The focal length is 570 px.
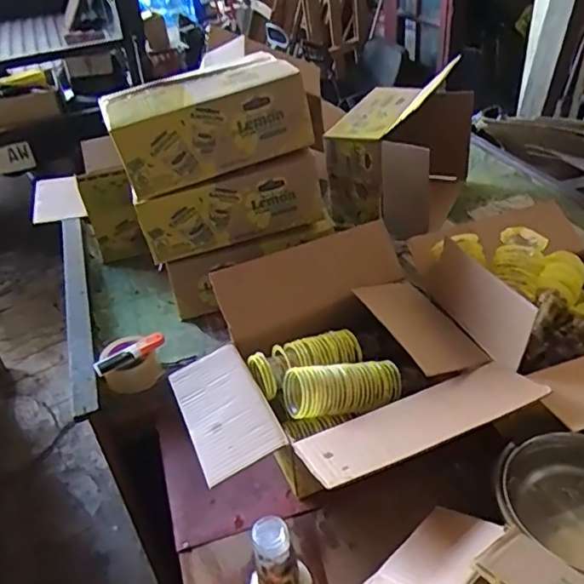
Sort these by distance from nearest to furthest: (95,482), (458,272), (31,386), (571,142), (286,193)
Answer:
(458,272) → (286,193) → (571,142) → (95,482) → (31,386)

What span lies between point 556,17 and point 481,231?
1328 mm

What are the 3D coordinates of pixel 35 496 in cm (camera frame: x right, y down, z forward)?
(-74.2, 59.2, 164.5)

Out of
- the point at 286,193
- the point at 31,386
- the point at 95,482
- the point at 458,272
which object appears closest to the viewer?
the point at 458,272

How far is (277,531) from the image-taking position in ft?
2.00

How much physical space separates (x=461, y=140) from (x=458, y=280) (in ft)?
1.98

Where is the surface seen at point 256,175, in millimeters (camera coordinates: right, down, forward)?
(-64, -210, 1030)

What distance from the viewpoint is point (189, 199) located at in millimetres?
1008

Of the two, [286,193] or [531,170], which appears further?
[531,170]

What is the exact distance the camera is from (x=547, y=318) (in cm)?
91.6

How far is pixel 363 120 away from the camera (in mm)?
1296

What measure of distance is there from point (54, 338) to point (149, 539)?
136.2cm

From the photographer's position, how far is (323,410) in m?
0.83

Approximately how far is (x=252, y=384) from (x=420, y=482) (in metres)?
0.30

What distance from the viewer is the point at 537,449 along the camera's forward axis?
0.81m

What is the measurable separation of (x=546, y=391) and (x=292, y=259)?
0.47 meters

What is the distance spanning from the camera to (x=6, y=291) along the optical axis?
8.400 feet

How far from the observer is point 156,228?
1042 millimetres

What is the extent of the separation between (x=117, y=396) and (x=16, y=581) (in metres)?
0.84

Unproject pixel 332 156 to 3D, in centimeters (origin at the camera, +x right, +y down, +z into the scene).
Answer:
(9.1, -30.5, 128.0)

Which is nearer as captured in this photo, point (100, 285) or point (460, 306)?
point (460, 306)

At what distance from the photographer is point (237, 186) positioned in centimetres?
102.9
